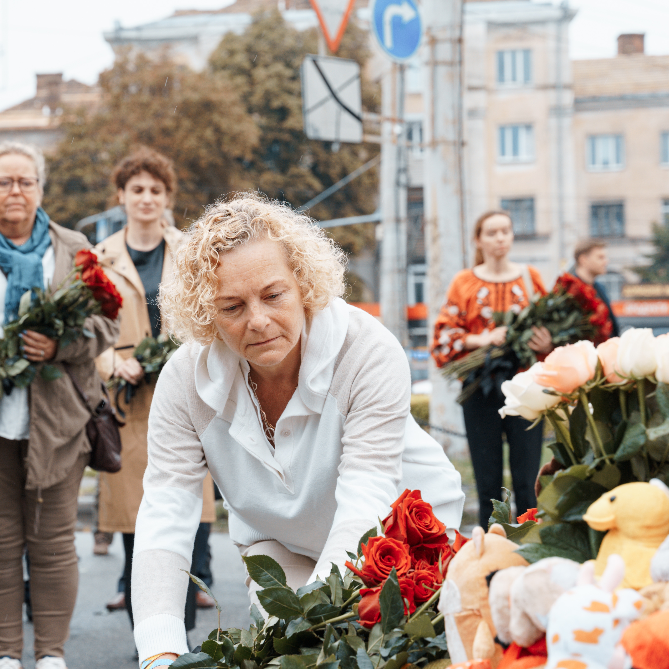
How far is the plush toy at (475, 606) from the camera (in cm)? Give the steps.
Endpoints: (503, 530), (449, 652)
True span ≈ 18.5 cm
Span in the image = √((503 − 449)² + (652 − 530)²) = 133 px
Focal length ≈ 1010 px
Distance from the camera = focal length × true span ÷ span in the image = 1010 × 18.5 ÷ 133 = 140.5 cm
